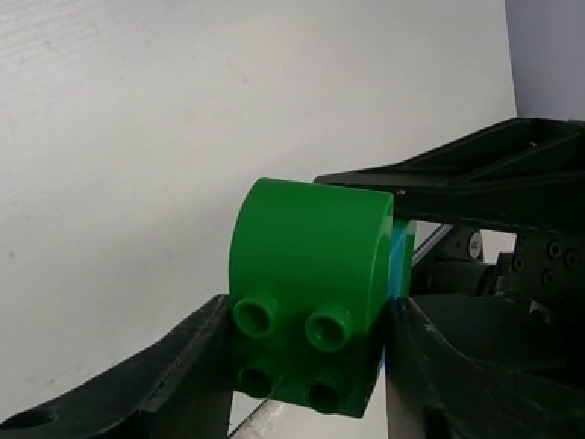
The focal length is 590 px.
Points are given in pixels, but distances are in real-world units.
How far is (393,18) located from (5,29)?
32.2 centimetres

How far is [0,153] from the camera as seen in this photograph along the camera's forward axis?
0.289 m

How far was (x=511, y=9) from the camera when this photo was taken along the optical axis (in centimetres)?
70.1

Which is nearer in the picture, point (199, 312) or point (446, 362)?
point (446, 362)

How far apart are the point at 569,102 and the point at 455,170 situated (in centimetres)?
62.0

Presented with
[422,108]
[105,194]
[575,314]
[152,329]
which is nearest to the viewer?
[575,314]

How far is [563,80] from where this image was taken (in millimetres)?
702

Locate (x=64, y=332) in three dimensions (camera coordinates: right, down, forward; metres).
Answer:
(-0.121, 0.061, 0.320)

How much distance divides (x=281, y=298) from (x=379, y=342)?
0.027m

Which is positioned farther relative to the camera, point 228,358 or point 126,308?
point 126,308

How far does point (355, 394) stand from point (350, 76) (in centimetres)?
37.8

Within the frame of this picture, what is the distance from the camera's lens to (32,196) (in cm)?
30.2

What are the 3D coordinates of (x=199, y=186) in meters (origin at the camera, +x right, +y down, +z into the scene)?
(-0.058, -0.020, 0.376)

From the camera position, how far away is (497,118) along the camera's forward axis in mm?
675

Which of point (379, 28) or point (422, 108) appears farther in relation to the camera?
point (422, 108)

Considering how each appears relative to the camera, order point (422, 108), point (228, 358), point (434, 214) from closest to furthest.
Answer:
point (228, 358) < point (434, 214) < point (422, 108)

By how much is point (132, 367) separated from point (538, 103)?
29.19 inches

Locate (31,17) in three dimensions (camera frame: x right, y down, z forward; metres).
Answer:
(-0.125, -0.097, 0.293)

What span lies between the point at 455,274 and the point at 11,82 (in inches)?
16.29

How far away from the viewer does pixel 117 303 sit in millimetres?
342

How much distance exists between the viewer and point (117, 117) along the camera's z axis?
0.331m

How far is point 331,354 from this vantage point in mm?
126

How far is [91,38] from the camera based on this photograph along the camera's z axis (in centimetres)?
31.6
